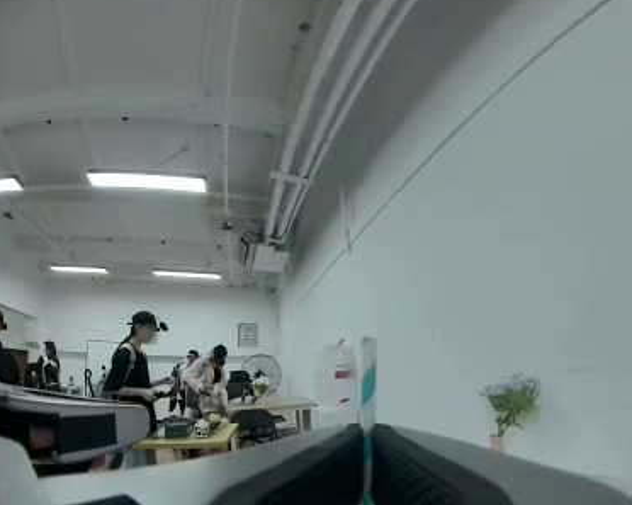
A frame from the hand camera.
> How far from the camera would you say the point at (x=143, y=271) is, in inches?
216.7 inches.
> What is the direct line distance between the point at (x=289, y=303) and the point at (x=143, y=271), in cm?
354.2 centimeters.
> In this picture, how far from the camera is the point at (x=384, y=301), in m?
1.559 meters.
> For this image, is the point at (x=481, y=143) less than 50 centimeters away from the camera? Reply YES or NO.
NO.
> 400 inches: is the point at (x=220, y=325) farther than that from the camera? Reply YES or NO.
NO.
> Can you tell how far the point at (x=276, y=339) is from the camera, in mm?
5936 millimeters.
